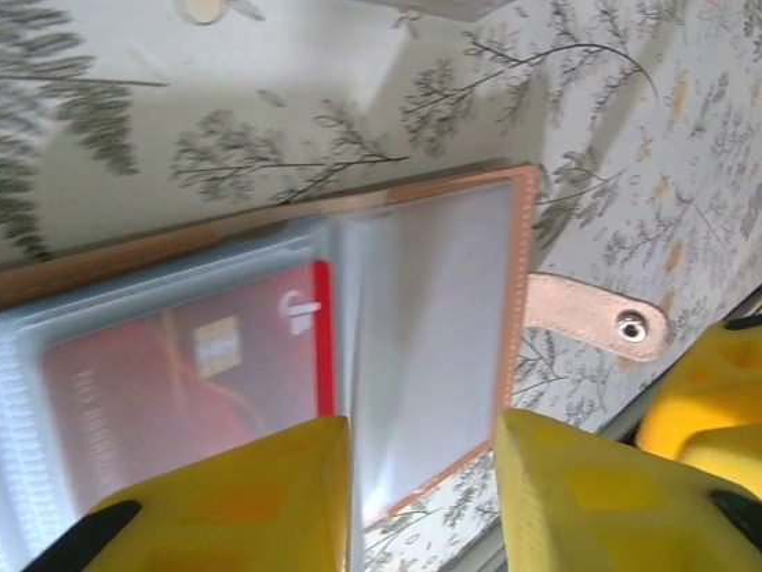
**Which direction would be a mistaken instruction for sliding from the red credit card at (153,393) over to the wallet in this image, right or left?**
left

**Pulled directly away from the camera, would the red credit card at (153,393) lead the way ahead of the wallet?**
no

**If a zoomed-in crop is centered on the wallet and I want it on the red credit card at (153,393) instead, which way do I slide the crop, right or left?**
left

